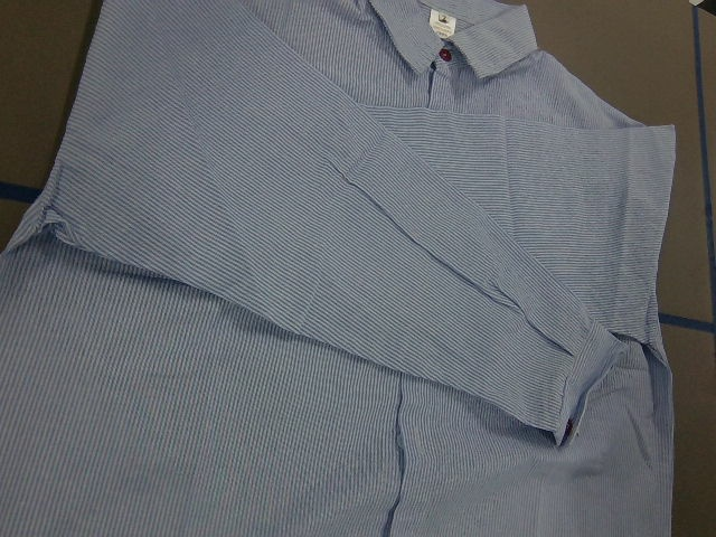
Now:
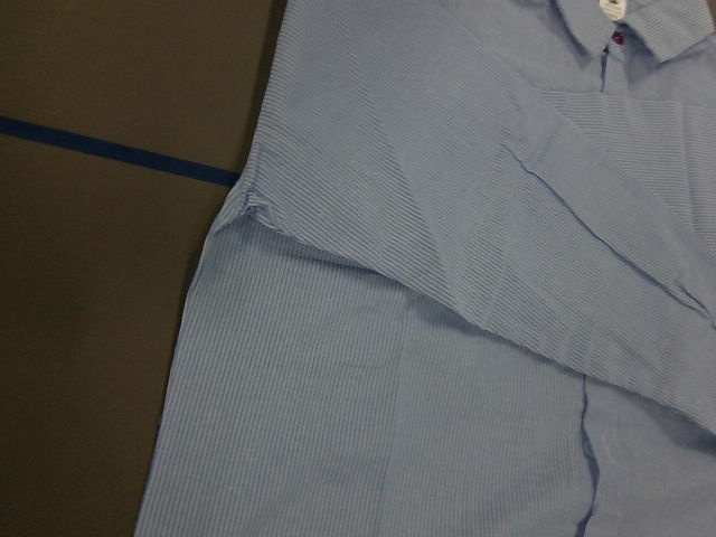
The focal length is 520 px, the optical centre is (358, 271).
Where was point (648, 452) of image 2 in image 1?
[460, 441]
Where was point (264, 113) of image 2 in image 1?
[68, 130]
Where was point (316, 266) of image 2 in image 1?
[122, 281]
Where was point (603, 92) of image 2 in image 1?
[428, 106]
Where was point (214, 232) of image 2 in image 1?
[10, 249]
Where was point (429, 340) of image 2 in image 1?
[241, 348]
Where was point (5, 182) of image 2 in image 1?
out of view
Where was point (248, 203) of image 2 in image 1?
[46, 220]
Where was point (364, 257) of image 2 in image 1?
[173, 270]
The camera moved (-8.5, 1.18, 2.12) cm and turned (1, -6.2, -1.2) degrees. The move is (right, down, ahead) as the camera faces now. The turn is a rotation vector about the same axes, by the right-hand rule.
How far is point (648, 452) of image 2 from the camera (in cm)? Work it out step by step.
Match in image 1: (460, 441)
Lens distortion: small
Corrected for the turn = (460, 441) rotated by (-1, 6.2, 1.2) degrees = (517, 459)
Parallax in x = 517 - 648 = -131 px
Pixels from centre = 517 - 358 = 159 px
Depth = (focal length × move right - pixels from centre × move ahead) / parallax = (520 × (-8.5) - 159 × 2.12) / (-131) = (-4420 - 337.08) / (-131) = -4757.08 / (-131) = 36.3 cm
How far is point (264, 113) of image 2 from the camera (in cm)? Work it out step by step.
Match in image 1: (68, 130)
Lens distortion: small
Corrected for the turn = (68, 130) rotated by (-1, 6.2, 1.2) degrees = (142, 142)
Parallax in x = 142 - 264 = -122 px
Pixels from centre = 142 - 358 = -216 px
Depth = (focal length × move right - pixels from centre × move ahead) / parallax = (520 × (-8.5) - (-216) × 2.12) / (-122) = (-4420 - (-457.92)) / (-122) = -3962.08 / (-122) = 32.5 cm
